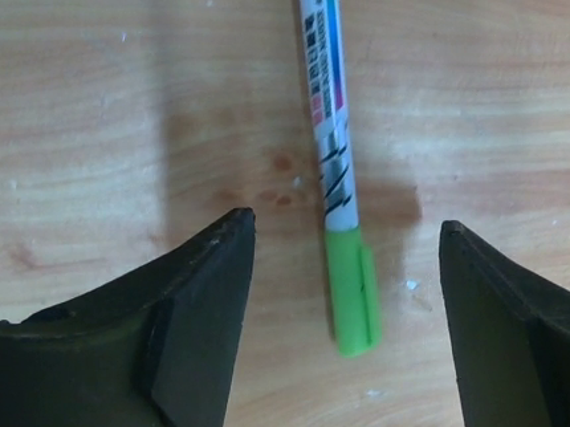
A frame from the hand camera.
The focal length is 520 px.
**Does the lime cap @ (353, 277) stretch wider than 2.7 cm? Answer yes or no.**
no

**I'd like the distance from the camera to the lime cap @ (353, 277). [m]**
0.156 m

